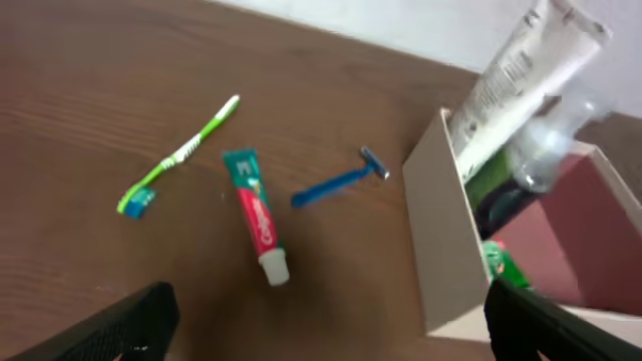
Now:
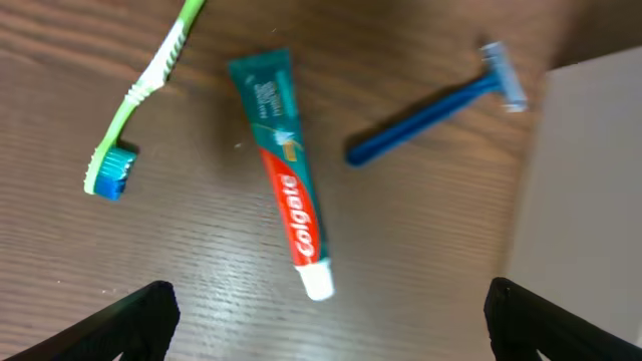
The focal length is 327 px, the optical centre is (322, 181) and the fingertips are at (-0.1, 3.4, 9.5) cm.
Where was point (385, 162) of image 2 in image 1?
[316, 207]
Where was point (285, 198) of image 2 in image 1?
[254, 211]
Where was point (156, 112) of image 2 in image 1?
[175, 178]
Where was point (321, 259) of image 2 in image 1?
[278, 248]
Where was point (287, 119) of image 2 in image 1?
[255, 175]
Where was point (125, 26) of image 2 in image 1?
[167, 137]
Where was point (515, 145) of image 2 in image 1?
[397, 201]
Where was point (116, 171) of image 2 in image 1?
[142, 201]
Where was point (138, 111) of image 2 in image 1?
[164, 174]
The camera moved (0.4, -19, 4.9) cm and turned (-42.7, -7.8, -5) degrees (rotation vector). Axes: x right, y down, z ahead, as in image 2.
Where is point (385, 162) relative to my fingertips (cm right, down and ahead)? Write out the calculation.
Match in image 1: (316, 207)
Lens distortion: small
Without the rotation = (316, 207) rotated by (42.7, 7.8, 5) degrees = (378, -75)
Disparity in y = -75 - 162 = -237 px
Pixels from centre = -75 - 181 = -256 px
Depth = (focal length * move down - pixels from centre * move ahead) / disparity = (327 * (-19) - (-256) * 4.9) / (-237) = (-6213 - (-1254.4)) / (-237) = -4958.6 / (-237) = 20.9 cm
Right of the camera = (x - centre x) * depth / focal length = (385 - 322) * 20.9 / 327 = 4.0 cm
Down from the camera = (y - centre y) * depth / focal length = (162 - 181) * 20.9 / 327 = -1.2 cm
Offset = (right, down, depth) - fingertips = (4.0, -1.2, 20.9) - (-0.1, 3.4, 9.5) = (4.1, -4.6, 11.4) cm
Between the fingers? no
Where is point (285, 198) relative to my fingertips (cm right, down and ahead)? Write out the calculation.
Match in image 1: (254, 211)
Lens distortion: small
Without the rotation = (254, 211) rotated by (42.7, 7.8, 5) degrees = (300, -73)
Disparity in y = -73 - 198 = -271 px
Pixels from centre = -73 - 181 = -254 px
Depth = (focal length * move down - pixels from centre * move ahead) / disparity = (327 * (-19) - (-254) * 4.9) / (-271) = (-6213 - (-1244.6)) / (-271) = -4968.4 / (-271) = 18.3 cm
Right of the camera = (x - centre x) * depth / focal length = (285 - 322) * 18.3 / 327 = -2.1 cm
Down from the camera = (y - centre y) * depth / focal length = (198 - 181) * 18.3 / 327 = 1.0 cm
Offset = (right, down, depth) - fingertips = (-2.1, 1.0, 18.3) - (-0.1, 3.4, 9.5) = (-2.0, -2.4, 8.8) cm
Between the fingers? no
